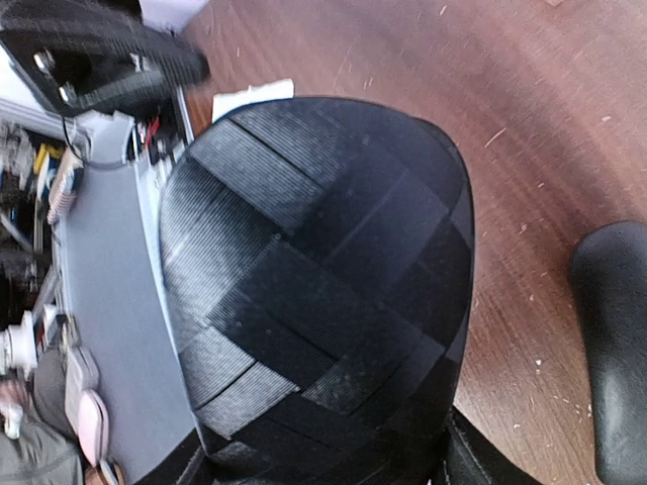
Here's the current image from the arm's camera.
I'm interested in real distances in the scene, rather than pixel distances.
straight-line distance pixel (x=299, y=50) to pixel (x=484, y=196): 0.235 m.
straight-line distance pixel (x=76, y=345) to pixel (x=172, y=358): 0.337 m.
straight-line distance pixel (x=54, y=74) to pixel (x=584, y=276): 0.266 m.
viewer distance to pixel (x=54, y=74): 0.091 m.
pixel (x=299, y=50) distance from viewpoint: 0.312 m.
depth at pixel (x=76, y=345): 0.497 m.
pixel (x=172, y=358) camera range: 0.343 m.
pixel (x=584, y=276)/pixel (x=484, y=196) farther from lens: Pixel (x=484, y=196).
